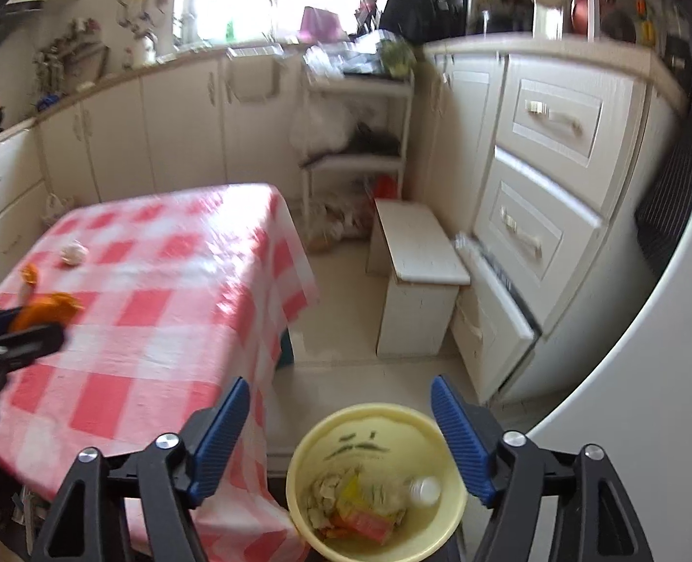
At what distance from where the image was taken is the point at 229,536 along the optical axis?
0.136m

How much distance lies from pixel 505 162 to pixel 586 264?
0.276 m

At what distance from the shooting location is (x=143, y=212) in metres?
0.413

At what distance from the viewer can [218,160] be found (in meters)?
1.115

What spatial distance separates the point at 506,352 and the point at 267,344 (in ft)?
1.341

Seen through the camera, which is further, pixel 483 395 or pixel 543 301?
pixel 483 395

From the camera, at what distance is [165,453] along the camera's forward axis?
0.193 feet

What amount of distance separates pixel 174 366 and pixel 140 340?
0.176ft

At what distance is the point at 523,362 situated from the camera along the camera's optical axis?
47.4cm

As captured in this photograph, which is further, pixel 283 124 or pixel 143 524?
pixel 283 124

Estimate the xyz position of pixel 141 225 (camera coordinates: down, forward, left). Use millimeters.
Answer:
(-93, 379, 314)

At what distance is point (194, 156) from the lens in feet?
3.564

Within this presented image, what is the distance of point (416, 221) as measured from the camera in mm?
782

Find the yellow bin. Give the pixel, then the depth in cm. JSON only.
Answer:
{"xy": [376, 485], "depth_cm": 43.5}

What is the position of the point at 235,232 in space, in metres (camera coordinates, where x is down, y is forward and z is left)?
(-0.063, 0.358, 0.139)

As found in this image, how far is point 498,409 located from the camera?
62.5cm

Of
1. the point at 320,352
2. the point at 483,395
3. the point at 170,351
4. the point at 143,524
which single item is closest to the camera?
the point at 143,524

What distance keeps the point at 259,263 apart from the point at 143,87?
1.210 m
